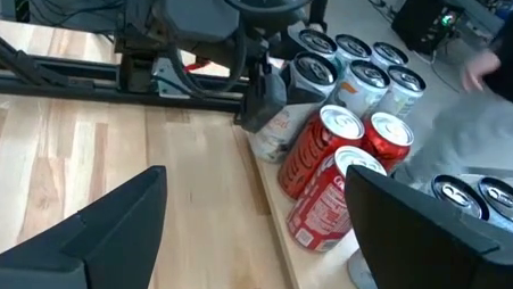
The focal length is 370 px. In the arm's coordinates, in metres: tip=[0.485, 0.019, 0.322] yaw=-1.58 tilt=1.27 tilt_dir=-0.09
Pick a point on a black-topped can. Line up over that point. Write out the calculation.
Black-topped can: at (511, 209)
Where the gripper would land: below the picture
Error right in the picture ≈ 0.293 m
Error up in the picture ≈ 0.141 m
Picture right, in the arm's axes = (cos(yaw), sin(yaw)) = (cos(-1.58), sin(-1.58)) = (-0.009, -1.000)
Picture up, in the arm's axes = (-sin(yaw), cos(yaw)) = (1.000, -0.009)
Move = error right × picture right + error up × picture up = 0.293 × (-0.009, -1.000) + 0.141 × (1.000, -0.009) = (0.138, -0.294) m
New position = tip + move = (0.485, 0.019) + (0.138, -0.294) = (0.623, -0.275) m
Distance to move = √(0.138² + (-0.294)²) = 0.325 m
Lined up already (within 0.02 m)? 0.325 ≥ 0.02, so no
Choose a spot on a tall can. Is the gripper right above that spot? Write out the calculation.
Tall can: at (407, 85)
Where the gripper would land: below the picture
Error right in the picture ≈ 0.254 m
Error up in the picture ≈ 0.321 m
Picture right, in the arm's axes = (cos(yaw), sin(yaw)) = (cos(-1.58), sin(-1.58)) = (-0.009, -1.000)
Picture up, in the arm's axes = (-sin(yaw), cos(yaw)) = (1.000, -0.009)
Move = error right × picture right + error up × picture up = 0.254 × (-0.009, -1.000) + 0.321 × (1.000, -0.009) = (0.319, -0.257) m
New position = tip + move = (0.485, 0.019) + (0.319, -0.257) = (0.804, -0.238) m
Distance to move = √(0.319² + (-0.257)²) = 0.410 m
Lined up (within 0.02 m)? 0.410 ≥ 0.02, so no
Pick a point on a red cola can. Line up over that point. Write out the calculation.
Red cola can: at (387, 140)
Where the gripper would land: below the picture
Error right in the picture ≈ 0.215 m
Error up in the picture ≈ 0.243 m
Picture right, in the arm's axes = (cos(yaw), sin(yaw)) = (cos(-1.58), sin(-1.58)) = (-0.009, -1.000)
Picture up, in the arm's axes = (-sin(yaw), cos(yaw)) = (1.000, -0.009)
Move = error right × picture right + error up × picture up = 0.215 × (-0.009, -1.000) + 0.243 × (1.000, -0.009) = (0.241, -0.217) m
New position = tip + move = (0.485, 0.019) + (0.241, -0.217) = (0.726, -0.198) m
Distance to move = √(0.241² + (-0.217)²) = 0.324 m
Lined up already (within 0.02 m)? 0.324 ≥ 0.02, so no
